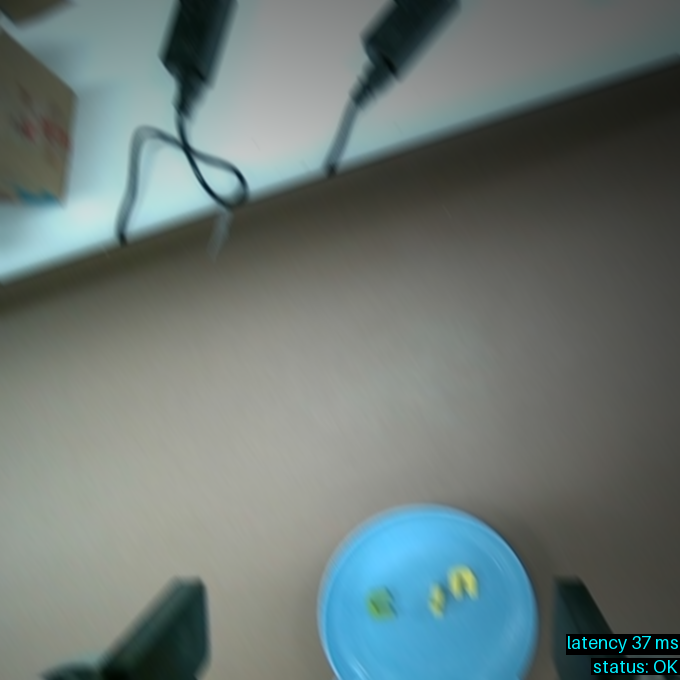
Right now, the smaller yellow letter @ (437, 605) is 41.4 cm from the gripper tips.
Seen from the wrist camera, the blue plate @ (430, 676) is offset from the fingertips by 2.0 cm right.
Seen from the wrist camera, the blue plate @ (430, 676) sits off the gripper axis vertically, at 25.5 cm down.
